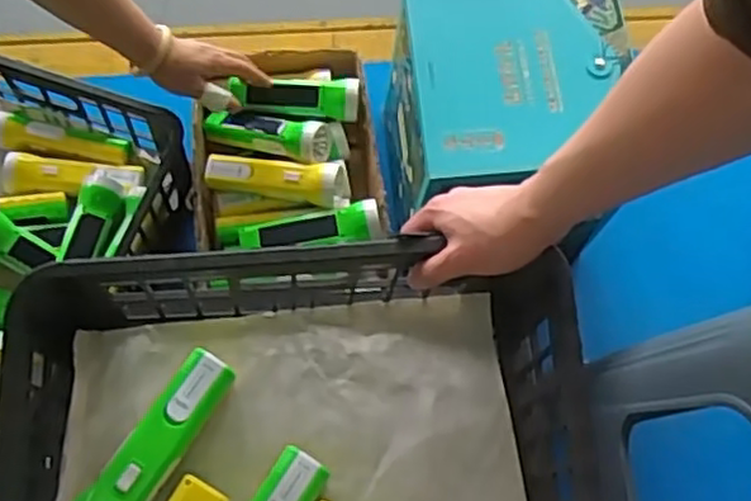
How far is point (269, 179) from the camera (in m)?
0.936
